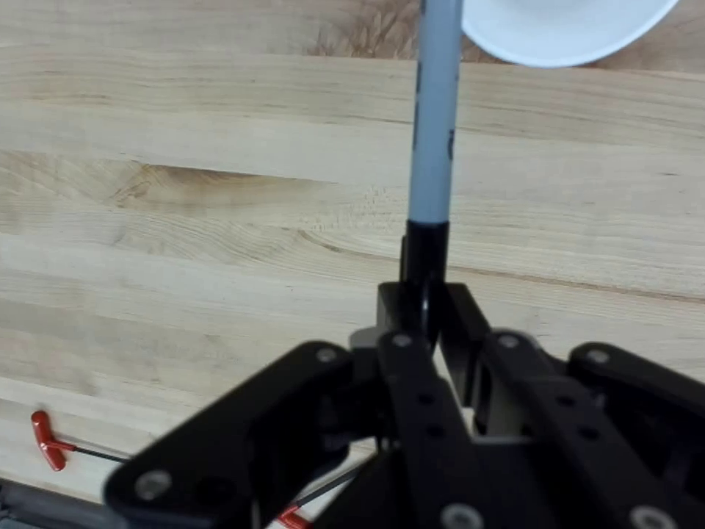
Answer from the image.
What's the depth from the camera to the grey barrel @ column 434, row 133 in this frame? ~15.1 cm
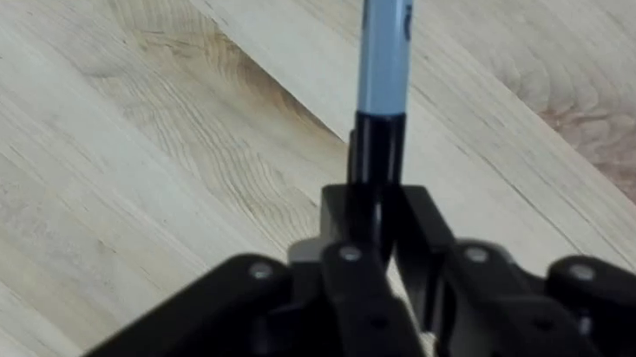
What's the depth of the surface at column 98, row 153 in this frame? ~41.5 cm
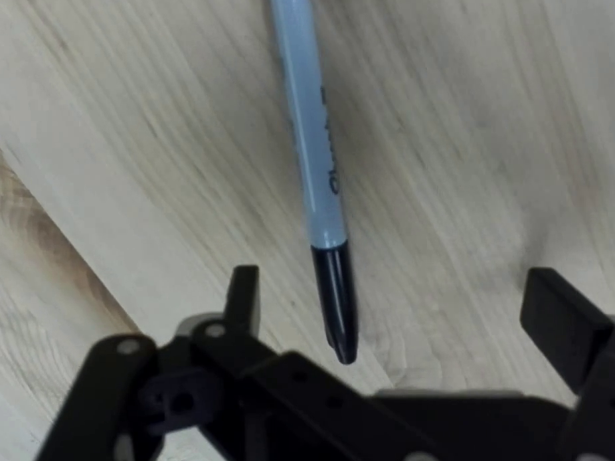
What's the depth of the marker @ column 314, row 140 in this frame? ~15.2 cm
